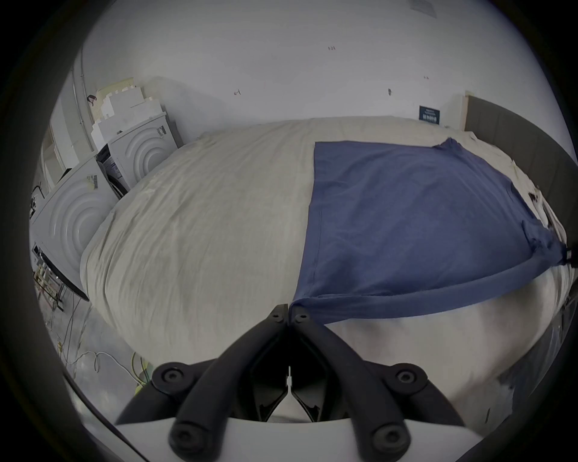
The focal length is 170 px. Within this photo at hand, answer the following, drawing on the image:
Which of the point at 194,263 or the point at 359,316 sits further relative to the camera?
the point at 194,263

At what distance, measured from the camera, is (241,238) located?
243mm

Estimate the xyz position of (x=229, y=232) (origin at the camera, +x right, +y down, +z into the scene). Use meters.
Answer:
(-0.093, 0.002, 0.255)

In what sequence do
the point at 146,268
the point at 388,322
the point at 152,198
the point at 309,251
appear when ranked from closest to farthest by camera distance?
the point at 388,322 < the point at 309,251 < the point at 146,268 < the point at 152,198

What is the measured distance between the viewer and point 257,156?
0.457 metres

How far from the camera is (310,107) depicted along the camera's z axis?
34.88 inches

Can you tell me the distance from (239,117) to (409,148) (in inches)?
42.78

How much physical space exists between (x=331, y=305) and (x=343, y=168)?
27.7cm

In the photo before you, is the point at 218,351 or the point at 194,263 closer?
the point at 218,351

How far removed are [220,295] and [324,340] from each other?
15.5 cm

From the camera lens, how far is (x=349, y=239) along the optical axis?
20.5 centimetres

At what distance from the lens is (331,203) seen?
0.257m

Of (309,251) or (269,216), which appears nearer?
(309,251)

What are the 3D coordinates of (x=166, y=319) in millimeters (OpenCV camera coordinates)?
(-163, 116, 167)

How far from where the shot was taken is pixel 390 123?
638 mm

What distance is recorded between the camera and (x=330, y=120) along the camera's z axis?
0.745 meters

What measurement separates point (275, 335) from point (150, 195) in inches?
24.77

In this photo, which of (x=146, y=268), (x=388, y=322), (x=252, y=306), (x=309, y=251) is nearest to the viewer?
(x=388, y=322)

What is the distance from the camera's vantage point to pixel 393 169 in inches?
11.62

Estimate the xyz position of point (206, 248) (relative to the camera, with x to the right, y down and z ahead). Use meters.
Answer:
(-0.128, 0.026, 0.241)

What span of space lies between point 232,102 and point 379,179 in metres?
1.158

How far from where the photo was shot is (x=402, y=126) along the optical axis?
0.586 m

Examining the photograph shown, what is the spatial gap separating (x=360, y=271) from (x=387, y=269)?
0.033 meters
